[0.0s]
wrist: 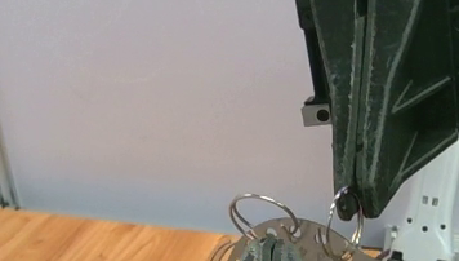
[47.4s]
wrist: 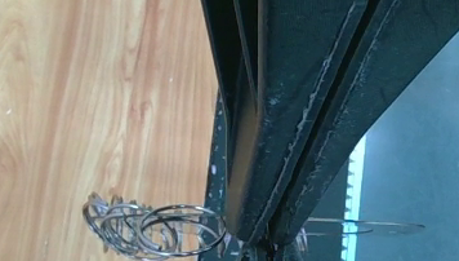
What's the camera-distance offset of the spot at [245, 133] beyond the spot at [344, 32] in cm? 2.7
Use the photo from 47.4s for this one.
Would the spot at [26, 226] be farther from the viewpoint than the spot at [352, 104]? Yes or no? yes
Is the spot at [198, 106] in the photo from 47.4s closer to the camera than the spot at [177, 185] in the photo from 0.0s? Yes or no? yes
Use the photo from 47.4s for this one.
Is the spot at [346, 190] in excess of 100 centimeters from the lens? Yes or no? no
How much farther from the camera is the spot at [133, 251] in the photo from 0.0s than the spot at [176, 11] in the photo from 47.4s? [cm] 39.8
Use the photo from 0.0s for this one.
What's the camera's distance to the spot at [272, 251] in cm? 13.6
